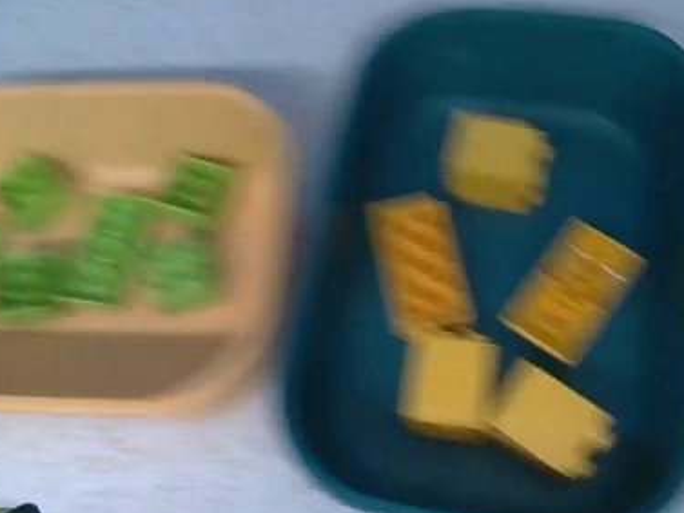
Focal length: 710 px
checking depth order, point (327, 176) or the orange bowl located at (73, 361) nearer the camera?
Point (327, 176)

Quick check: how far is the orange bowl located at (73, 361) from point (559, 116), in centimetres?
About 28.7 centimetres

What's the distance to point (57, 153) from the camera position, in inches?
About 15.7 inches

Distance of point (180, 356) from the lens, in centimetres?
About 35.7 centimetres

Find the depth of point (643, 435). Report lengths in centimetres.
About 29.7 centimetres

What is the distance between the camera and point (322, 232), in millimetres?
About 307 millimetres

